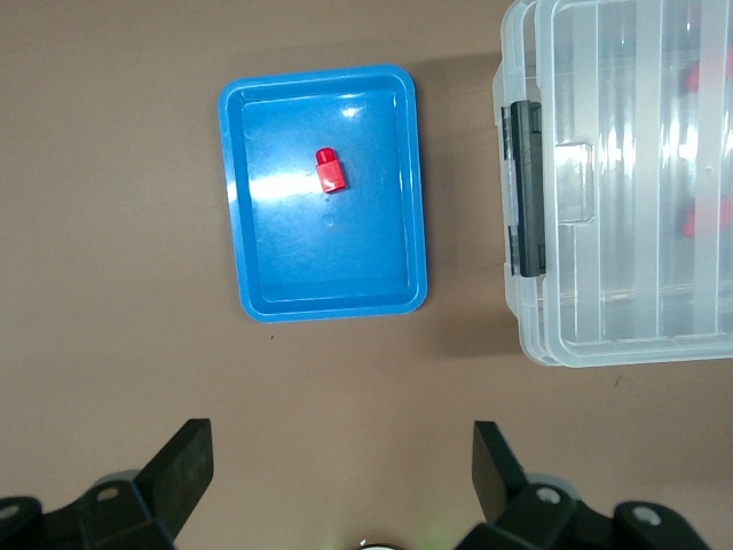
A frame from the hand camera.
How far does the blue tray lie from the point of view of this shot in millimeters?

Approx. 645 millimeters

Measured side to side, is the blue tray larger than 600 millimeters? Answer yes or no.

No

